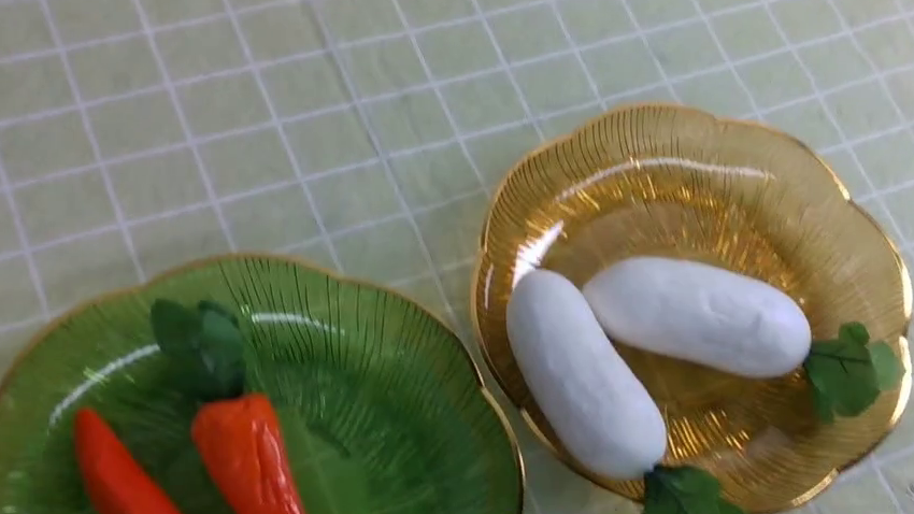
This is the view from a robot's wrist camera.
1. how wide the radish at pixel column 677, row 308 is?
52 millimeters
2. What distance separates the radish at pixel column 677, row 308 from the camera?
510 millimeters
